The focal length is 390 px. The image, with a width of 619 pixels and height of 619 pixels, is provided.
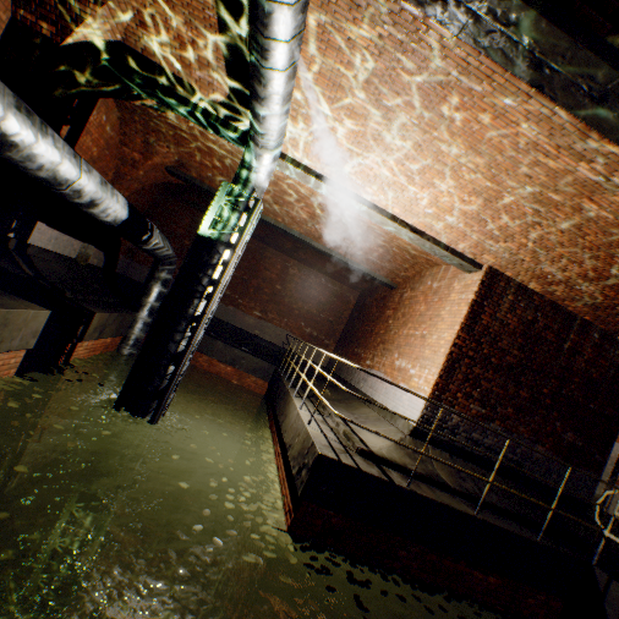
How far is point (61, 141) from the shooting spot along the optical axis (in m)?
4.61

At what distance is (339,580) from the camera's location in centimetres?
538

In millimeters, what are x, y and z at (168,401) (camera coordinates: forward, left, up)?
(7185, 2572, -1711)

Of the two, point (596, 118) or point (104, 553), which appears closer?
point (596, 118)

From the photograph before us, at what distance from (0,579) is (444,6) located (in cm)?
1046

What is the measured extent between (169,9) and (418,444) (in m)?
8.28

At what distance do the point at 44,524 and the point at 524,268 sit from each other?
1171 centimetres

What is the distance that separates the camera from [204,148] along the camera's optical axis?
10613mm

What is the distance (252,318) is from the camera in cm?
1742

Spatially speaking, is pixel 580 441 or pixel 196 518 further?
pixel 196 518

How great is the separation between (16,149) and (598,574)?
9533 mm

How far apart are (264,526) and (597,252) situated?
6870 millimetres

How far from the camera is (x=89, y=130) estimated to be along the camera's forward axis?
391 inches

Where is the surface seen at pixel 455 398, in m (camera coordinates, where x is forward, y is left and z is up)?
(8.09, -3.12, -1.91)

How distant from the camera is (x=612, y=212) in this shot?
5.32 m

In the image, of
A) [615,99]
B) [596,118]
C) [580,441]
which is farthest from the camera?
[580,441]

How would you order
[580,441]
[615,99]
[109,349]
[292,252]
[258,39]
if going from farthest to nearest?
1. [292,252]
2. [109,349]
3. [580,441]
4. [258,39]
5. [615,99]

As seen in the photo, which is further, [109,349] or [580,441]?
[109,349]

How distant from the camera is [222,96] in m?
7.13

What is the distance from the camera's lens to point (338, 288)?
59.1ft

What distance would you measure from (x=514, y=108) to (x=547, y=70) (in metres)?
0.96

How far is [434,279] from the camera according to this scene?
10.5 metres

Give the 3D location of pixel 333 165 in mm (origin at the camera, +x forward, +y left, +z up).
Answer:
(7525, -462, 2662)
